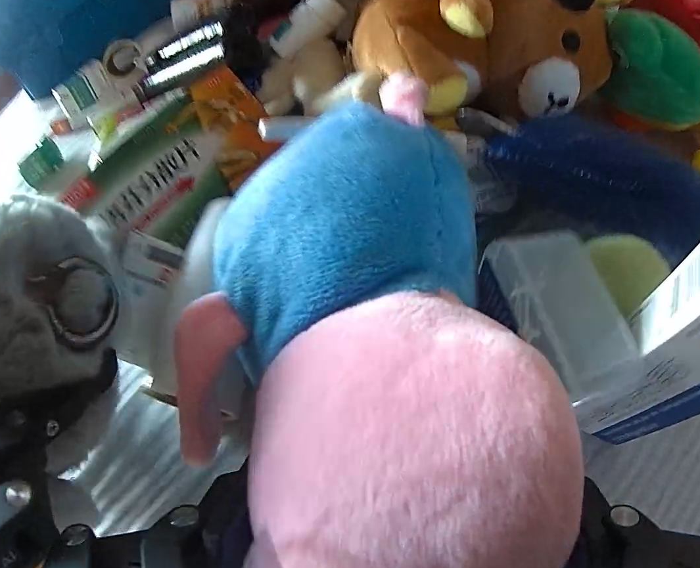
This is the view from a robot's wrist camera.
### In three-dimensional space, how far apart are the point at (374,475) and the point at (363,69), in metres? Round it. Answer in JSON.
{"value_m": 0.22}

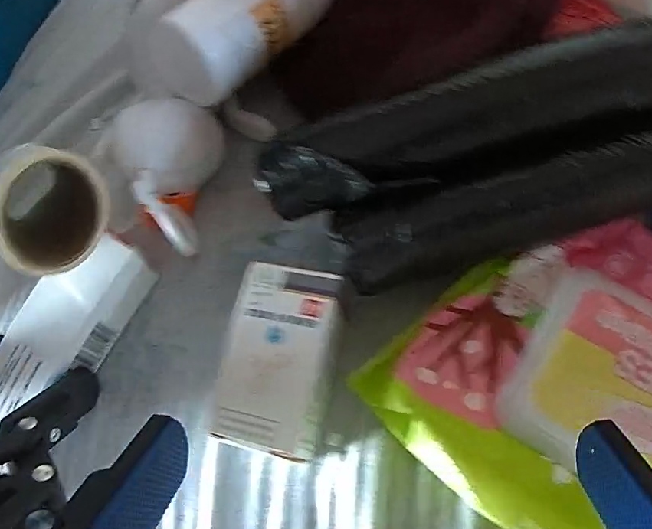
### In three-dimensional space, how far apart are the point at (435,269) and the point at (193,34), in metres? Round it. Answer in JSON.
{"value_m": 0.13}

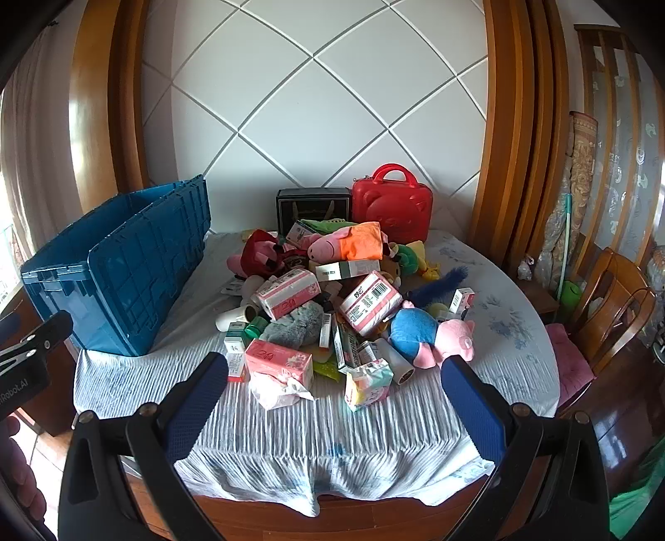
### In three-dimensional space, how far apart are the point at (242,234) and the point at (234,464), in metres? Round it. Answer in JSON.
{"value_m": 0.88}

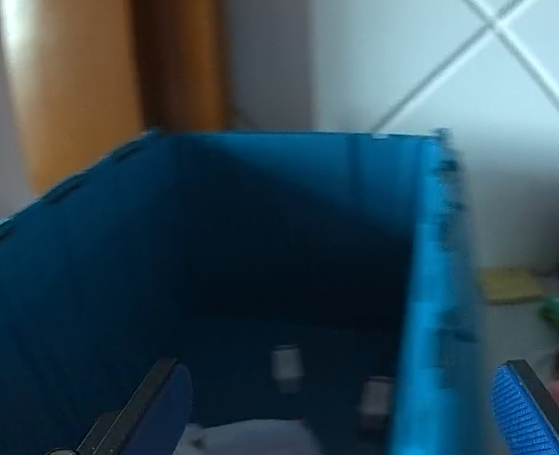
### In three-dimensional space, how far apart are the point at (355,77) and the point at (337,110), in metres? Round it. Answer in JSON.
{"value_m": 0.07}

